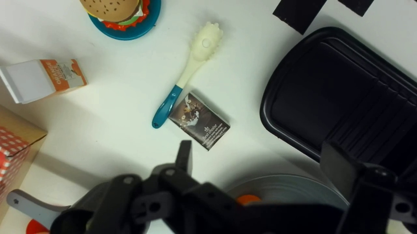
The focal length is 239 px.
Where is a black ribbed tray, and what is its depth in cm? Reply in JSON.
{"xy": [312, 91], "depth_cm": 32.5}
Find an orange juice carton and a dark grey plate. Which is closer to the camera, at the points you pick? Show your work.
Orange juice carton: pixel (49, 79), depth: about 25.6 cm
Dark grey plate: pixel (293, 184), depth: about 35.4 cm
Comparison: 25.6 < 35.4
Answer: orange juice carton
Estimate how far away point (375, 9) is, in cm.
30.2
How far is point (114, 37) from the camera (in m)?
0.304
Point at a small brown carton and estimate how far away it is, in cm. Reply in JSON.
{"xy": [200, 122], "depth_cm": 32.8}
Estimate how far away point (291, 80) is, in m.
0.321
